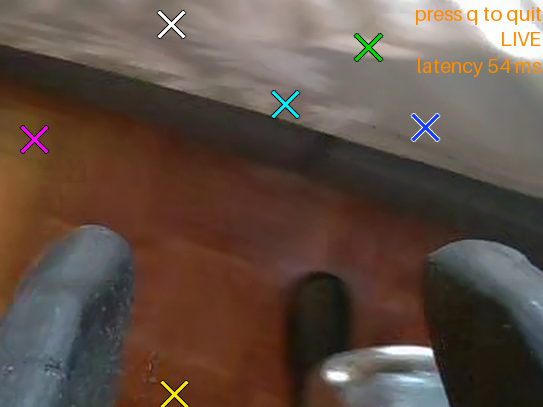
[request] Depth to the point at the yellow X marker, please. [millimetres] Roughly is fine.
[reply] 658
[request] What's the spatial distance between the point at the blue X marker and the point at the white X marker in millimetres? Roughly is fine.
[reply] 169
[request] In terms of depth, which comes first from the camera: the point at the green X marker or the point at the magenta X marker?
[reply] point at the green X marker
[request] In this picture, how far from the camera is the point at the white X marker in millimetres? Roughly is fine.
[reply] 334
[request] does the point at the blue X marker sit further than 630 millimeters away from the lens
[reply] no
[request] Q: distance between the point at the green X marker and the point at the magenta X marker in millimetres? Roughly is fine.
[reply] 604
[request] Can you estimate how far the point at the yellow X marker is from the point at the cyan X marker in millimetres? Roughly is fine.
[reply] 383
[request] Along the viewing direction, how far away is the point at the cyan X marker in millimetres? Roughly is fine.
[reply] 427
